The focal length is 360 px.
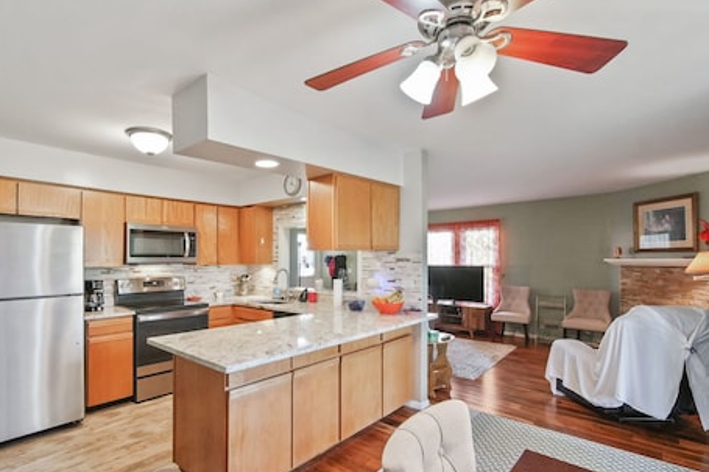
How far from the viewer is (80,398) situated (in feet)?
9.25

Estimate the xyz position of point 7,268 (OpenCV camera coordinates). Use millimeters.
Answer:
(-2639, 255, 2550)

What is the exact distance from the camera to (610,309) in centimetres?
585

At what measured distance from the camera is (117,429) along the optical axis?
2.76 m

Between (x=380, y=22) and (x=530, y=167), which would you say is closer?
(x=380, y=22)

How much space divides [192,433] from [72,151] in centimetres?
298

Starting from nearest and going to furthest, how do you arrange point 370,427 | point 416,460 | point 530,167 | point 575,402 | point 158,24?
point 416,460 < point 158,24 < point 370,427 < point 575,402 < point 530,167

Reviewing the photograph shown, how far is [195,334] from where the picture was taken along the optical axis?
2.37 m

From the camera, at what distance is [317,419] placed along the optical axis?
7.67ft

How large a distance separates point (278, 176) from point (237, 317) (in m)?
1.80

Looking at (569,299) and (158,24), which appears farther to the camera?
(569,299)

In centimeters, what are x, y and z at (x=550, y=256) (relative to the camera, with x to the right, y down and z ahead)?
(336, 40, 653)

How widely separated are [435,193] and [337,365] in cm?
396

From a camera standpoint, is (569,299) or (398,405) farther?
(569,299)

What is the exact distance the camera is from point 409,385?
3.33 m

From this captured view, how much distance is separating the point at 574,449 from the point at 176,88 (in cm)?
376

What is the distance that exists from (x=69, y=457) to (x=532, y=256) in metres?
6.89

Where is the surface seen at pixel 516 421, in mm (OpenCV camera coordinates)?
(1425, 1669, 3215)

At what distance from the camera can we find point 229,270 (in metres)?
4.96

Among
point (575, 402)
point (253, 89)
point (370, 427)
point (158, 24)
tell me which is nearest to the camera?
point (158, 24)

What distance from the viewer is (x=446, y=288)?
715cm

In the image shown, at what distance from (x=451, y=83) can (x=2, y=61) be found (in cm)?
231

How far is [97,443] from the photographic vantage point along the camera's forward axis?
2.53 metres
